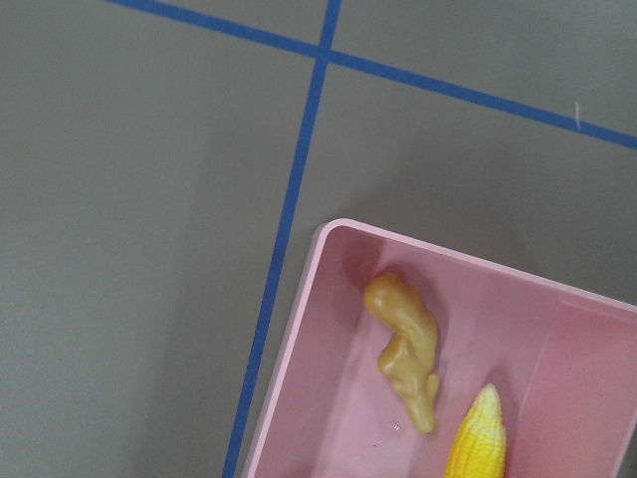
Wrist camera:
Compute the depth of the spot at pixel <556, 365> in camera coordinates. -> The spot at pixel <556, 365> sits 38.6 centimeters from the camera.
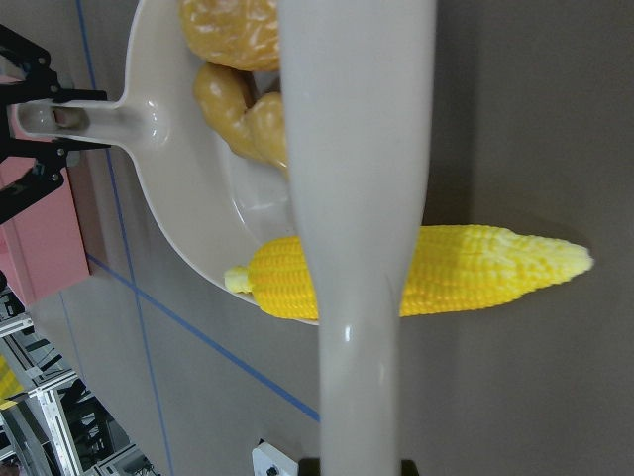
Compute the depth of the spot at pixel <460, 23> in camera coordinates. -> The spot at pixel <460, 23> sits 21.3 centimeters from the camera.
